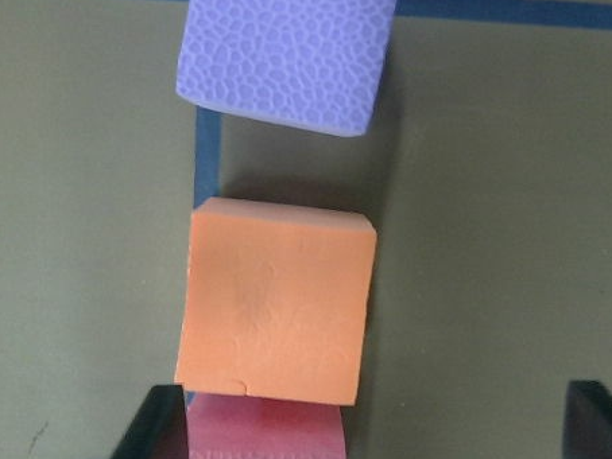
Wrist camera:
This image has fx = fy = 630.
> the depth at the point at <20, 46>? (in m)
Looks like 0.248 m.
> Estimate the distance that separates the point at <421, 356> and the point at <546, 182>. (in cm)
They're about 8.9 cm apart.
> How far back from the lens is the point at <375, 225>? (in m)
About 0.258 m from the camera.
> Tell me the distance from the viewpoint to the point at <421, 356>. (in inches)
Looks like 10.5 in.
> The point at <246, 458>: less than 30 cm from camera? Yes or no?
Yes
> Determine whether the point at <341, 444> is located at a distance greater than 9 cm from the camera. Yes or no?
Yes
